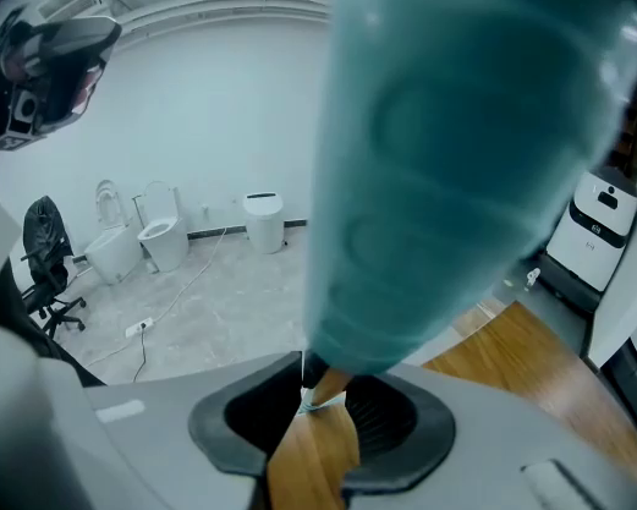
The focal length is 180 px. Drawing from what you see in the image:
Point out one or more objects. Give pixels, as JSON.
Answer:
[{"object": "grip", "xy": [460, 165]}]

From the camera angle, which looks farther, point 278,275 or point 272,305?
point 278,275

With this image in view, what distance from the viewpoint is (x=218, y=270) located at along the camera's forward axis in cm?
157.1

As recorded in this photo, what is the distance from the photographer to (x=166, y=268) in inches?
59.92

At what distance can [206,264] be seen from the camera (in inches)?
64.66

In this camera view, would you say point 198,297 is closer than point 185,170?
Yes

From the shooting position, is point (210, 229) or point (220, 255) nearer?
point (220, 255)

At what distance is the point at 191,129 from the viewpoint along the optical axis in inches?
59.62

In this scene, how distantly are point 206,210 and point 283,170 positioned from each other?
102.8cm

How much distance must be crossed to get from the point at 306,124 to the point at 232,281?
5.988 feet

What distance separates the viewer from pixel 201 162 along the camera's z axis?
171.9 centimetres

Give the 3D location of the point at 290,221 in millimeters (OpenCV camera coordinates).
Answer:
(-367, -432, 2376)

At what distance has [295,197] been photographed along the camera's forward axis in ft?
7.36

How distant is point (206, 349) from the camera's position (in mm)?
917

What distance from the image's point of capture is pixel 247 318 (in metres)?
1.14

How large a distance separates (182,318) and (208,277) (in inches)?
18.64

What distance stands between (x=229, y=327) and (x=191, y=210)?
1609 mm

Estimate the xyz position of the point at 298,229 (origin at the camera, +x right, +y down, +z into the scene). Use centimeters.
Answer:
(-25.4, -33.4, 237.0)
